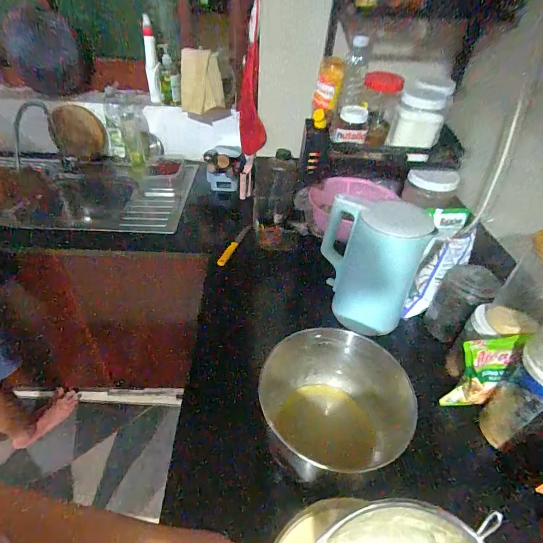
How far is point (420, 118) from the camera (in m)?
0.721
